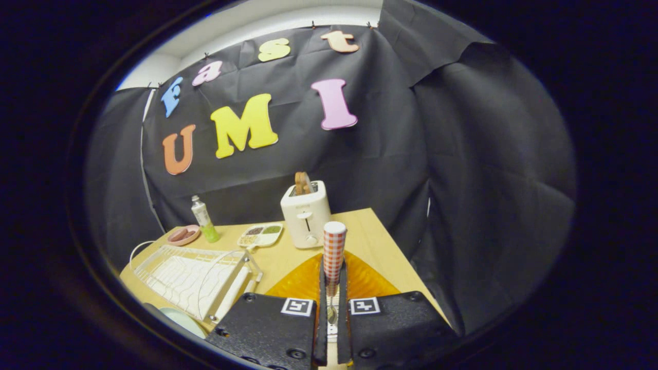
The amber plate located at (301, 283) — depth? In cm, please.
7.9 centimetres
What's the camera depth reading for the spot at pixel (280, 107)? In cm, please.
67.2 centimetres
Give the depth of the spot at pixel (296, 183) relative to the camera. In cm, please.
49.8 centimetres
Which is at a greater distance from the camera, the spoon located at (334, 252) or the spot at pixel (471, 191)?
the spot at pixel (471, 191)
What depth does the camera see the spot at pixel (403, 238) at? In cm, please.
89.8 centimetres
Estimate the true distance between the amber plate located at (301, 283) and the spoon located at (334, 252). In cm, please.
3.0 centimetres
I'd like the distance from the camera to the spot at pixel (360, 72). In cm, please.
64.3 centimetres
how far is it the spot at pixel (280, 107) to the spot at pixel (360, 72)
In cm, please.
46.5 centimetres
